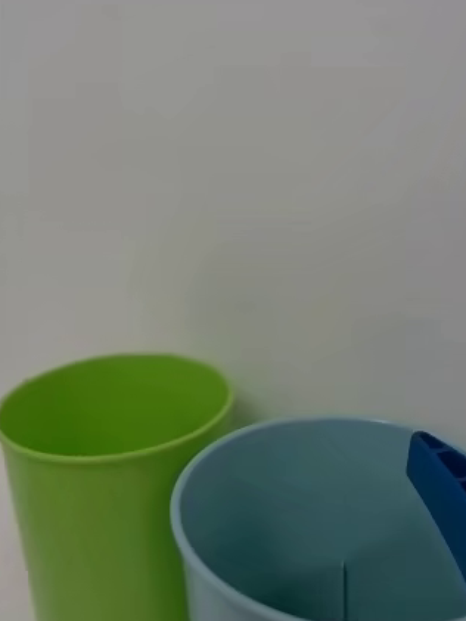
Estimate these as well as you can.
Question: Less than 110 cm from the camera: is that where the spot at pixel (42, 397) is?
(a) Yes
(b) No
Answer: a

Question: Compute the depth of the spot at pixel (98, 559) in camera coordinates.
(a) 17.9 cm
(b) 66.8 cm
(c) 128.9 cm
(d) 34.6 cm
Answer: d

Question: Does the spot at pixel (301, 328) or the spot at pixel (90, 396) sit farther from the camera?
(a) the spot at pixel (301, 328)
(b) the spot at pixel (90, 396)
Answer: b

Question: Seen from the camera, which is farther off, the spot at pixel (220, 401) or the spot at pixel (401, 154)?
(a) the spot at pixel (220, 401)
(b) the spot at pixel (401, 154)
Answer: a

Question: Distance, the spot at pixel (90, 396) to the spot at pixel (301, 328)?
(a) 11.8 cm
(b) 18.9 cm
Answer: b

